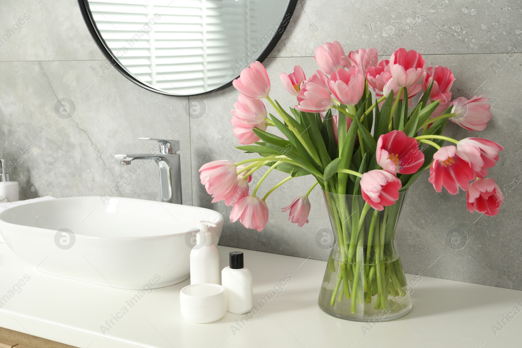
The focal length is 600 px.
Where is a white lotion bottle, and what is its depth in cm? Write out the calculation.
Position in the image: (237, 285)
Endpoints: (234, 251), (240, 313)
Apparent size = √((240 - 234)² + (313 - 251)²) = 62 px
Actual size ≈ 10.3 cm
Distance = focal length · actual size / apparent size = 600 · 10.3 / 62 = 99.7 cm
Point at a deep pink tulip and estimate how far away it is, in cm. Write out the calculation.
Position in the image: (450, 170)
Endpoints: (441, 147), (458, 192)
Apparent size = √((458 - 441)² + (192 - 147)²) = 48 px
Actual size ≈ 6.8 cm
Distance = focal length · actual size / apparent size = 600 · 6.8 / 48 = 85.0 cm
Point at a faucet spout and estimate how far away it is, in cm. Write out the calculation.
Position in the image: (164, 168)
Endpoints: (143, 138), (181, 202)
Apparent size = √((181 - 143)² + (202 - 138)²) = 74 px
Actual size ≈ 16.5 cm
Distance = focal length · actual size / apparent size = 600 · 16.5 / 74 = 133.8 cm
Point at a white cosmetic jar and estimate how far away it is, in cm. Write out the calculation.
Position in the image: (203, 302)
Endpoints: (179, 305), (226, 300)
Apparent size = √((226 - 179)² + (305 - 300)²) = 47 px
Actual size ≈ 7.4 cm
Distance = focal length · actual size / apparent size = 600 · 7.4 / 47 = 94.5 cm
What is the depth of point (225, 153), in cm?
133.1
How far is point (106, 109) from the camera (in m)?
1.486
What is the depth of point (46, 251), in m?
1.089
